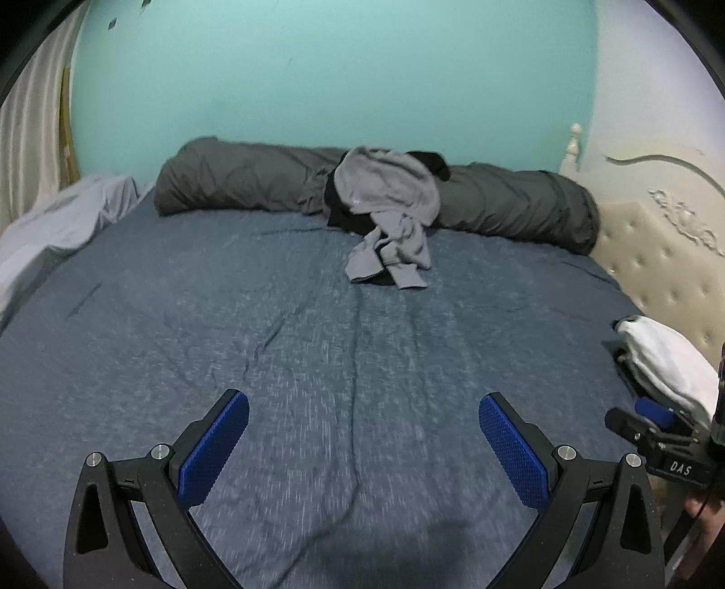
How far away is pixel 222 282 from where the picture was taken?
541 mm

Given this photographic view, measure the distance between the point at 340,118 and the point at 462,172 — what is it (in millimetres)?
523

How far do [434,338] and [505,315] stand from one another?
0.684 ft

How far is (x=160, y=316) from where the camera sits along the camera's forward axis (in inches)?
17.17

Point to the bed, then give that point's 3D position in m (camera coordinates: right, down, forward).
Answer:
(316, 344), at (-0.076, 0.058, 0.446)

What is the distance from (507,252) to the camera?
0.821 m

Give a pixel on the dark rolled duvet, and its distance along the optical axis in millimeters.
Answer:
(236, 177), 770 millimeters

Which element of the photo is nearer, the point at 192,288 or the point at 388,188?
the point at 192,288

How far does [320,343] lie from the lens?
449 mm

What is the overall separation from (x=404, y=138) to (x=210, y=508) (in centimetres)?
122.7

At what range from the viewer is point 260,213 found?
0.816 meters

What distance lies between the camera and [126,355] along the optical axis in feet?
1.136

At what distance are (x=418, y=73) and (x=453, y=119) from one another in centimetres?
24.5

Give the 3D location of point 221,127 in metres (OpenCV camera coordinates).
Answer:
(-0.609, -0.776, 0.883)

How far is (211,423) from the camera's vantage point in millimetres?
80

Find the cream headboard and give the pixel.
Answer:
(656,253)

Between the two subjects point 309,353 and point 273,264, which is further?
point 273,264

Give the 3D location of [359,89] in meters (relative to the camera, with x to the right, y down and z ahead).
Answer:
(-0.017, -0.855, 0.838)

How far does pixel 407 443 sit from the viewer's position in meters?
0.328

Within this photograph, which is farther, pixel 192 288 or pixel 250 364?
pixel 192 288
